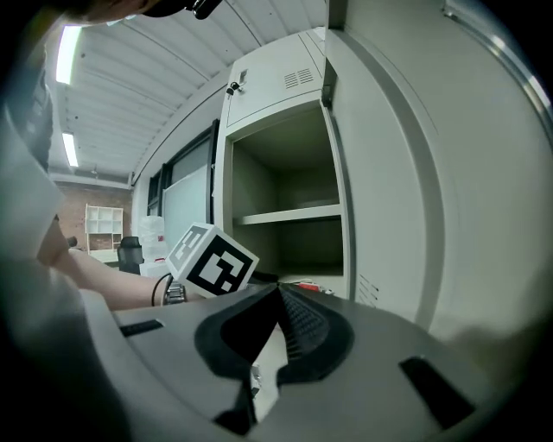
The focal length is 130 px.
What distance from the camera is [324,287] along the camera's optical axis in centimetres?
33.3

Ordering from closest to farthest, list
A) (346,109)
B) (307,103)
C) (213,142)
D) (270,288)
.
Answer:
(270,288) → (346,109) → (307,103) → (213,142)

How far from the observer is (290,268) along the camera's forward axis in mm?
535

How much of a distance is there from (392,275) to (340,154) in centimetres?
18.3

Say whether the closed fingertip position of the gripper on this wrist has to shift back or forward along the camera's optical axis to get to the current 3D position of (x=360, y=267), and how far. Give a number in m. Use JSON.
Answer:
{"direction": "forward", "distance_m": 0.055}

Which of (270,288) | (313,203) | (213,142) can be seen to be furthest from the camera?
(213,142)

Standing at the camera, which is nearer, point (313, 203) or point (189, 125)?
point (313, 203)

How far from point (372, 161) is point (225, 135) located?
345 mm

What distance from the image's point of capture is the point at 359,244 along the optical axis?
0.17 m

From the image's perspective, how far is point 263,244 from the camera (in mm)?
469

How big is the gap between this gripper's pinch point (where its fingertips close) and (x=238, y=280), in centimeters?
4.1

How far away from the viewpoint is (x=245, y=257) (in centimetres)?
13.6

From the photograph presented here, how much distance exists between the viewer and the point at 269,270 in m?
0.51

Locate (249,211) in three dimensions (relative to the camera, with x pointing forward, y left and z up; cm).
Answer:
(40.8, 9.2, 3.1)

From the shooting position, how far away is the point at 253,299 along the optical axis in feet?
0.25

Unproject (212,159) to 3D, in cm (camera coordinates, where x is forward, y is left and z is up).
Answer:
(135.5, 77.7, 72.3)

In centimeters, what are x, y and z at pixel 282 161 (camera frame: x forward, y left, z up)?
(50.4, -1.5, 24.0)

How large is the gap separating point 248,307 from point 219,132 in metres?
0.41

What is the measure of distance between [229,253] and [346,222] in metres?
0.16

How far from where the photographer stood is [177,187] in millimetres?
1867

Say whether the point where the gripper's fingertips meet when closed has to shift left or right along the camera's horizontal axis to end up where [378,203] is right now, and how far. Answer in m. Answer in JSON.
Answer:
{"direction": "right", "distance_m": 0.101}

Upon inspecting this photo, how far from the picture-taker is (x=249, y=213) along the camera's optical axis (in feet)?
1.34

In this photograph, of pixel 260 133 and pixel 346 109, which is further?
pixel 260 133

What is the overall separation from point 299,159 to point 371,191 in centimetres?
42.7

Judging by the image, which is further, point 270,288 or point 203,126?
point 203,126

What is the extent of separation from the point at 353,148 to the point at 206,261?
0.707 feet

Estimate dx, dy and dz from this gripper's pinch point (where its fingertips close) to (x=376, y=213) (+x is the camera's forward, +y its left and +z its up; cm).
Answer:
(0.6, -10.5, 6.0)
